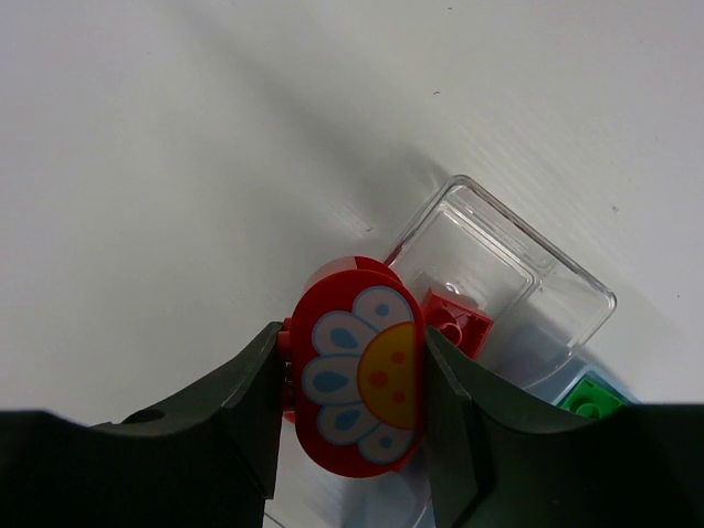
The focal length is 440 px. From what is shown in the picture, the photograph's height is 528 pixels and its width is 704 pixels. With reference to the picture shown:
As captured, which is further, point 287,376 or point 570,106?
point 570,106

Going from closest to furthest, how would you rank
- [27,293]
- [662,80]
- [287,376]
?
1. [287,376]
2. [662,80]
3. [27,293]

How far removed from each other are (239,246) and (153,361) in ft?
0.27

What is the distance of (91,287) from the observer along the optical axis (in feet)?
0.80

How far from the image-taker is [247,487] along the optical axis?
0.09 meters

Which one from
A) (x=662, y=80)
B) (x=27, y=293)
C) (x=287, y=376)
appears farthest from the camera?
(x=27, y=293)

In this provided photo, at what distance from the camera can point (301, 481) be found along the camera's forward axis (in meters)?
0.25

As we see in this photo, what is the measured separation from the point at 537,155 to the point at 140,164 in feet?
0.68

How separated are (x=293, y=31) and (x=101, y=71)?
10.4cm

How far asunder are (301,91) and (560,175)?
0.14 meters

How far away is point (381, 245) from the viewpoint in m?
0.23

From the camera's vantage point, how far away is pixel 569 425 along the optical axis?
0.06 meters

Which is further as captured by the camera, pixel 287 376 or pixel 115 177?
pixel 115 177

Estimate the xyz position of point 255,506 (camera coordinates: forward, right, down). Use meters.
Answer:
(0.094, -0.021, 0.053)

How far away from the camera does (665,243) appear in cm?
21.7

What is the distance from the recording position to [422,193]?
224 millimetres

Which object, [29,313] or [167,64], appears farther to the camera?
[29,313]

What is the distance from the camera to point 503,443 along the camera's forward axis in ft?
0.19

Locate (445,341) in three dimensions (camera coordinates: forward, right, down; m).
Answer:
(0.121, 0.026, 0.022)

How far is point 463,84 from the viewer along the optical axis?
216 millimetres

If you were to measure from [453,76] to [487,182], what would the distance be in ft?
0.18

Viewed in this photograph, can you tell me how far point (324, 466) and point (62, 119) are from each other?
0.23 metres

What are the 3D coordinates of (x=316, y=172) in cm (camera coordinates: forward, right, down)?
(22.7, -1.8, -4.7)
